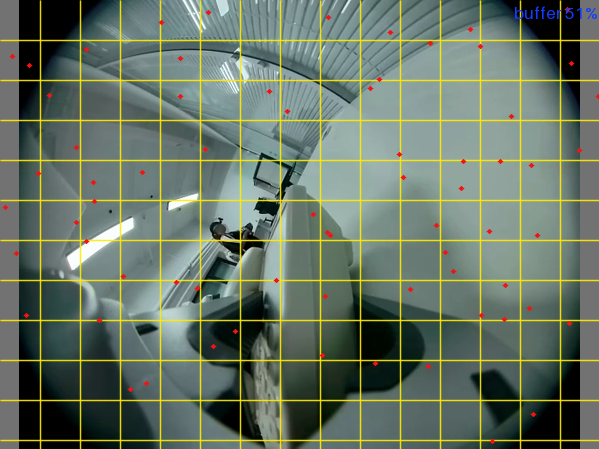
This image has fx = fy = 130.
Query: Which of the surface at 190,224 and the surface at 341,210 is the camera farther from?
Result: The surface at 190,224
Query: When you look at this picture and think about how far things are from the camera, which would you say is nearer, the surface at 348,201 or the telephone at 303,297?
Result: The telephone at 303,297
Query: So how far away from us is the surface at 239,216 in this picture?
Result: 4.25 m
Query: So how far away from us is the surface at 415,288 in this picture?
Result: 0.06 m
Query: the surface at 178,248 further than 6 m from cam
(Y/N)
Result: N
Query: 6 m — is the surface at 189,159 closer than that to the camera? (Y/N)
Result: Y
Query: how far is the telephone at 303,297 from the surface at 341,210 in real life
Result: 0.15 m
